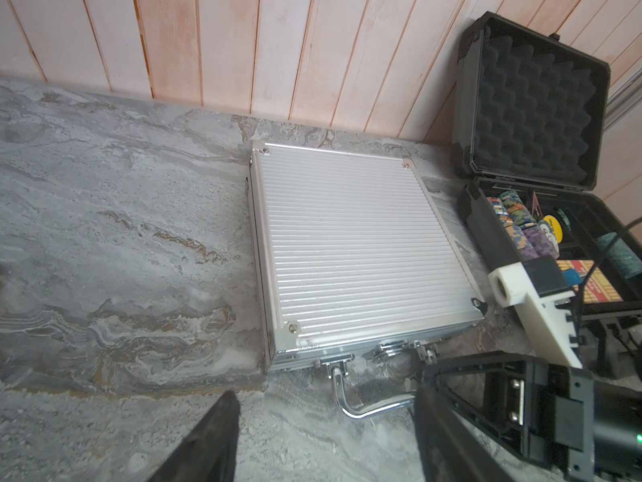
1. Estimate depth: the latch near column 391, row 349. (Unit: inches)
About 8.7 in.
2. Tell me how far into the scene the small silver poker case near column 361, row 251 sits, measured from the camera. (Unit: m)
0.241 m or so.
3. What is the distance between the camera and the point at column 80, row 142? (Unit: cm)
It's roughly 30.0 cm from the lens.
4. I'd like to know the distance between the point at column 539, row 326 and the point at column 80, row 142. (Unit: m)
Looks like 0.469 m.
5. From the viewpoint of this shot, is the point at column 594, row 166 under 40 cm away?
No
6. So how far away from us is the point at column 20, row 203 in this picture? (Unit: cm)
Maybe 24.8 cm.
